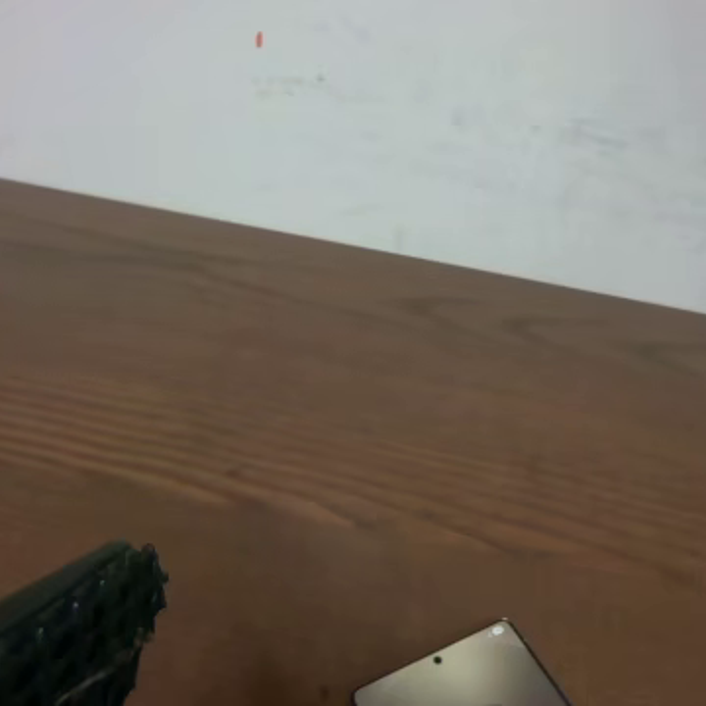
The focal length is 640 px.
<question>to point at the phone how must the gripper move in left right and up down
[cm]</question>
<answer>1.7 right, then 15.5 down</answer>
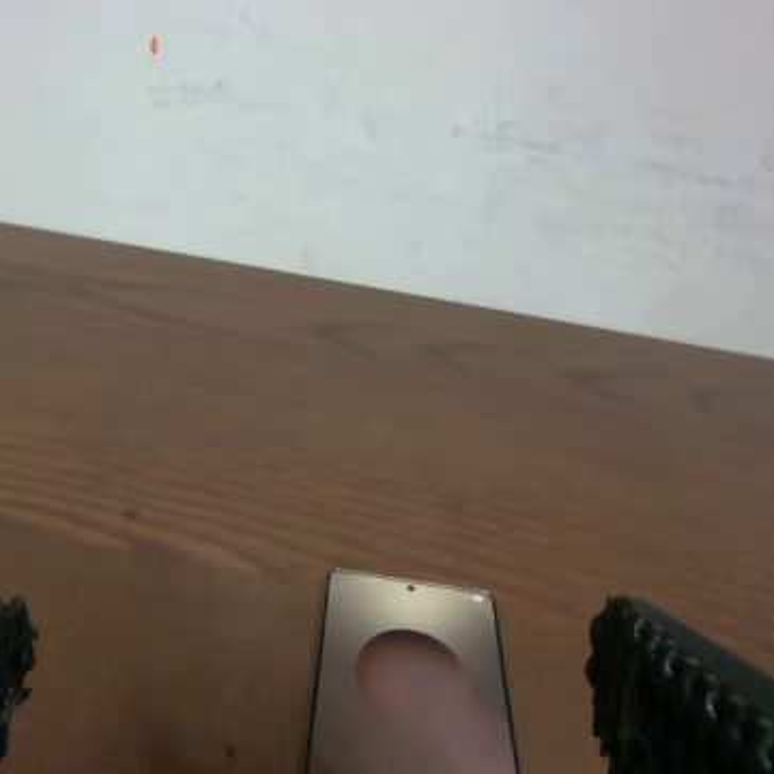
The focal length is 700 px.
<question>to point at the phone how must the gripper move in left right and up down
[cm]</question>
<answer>3.8 right, then 15.8 down</answer>
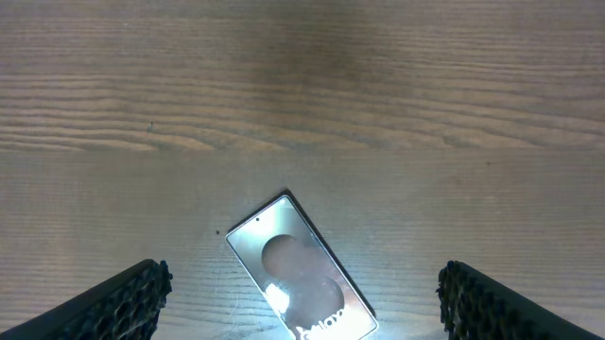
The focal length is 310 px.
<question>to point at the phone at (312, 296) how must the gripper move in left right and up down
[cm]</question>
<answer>0.8 right, then 17.5 down</answer>
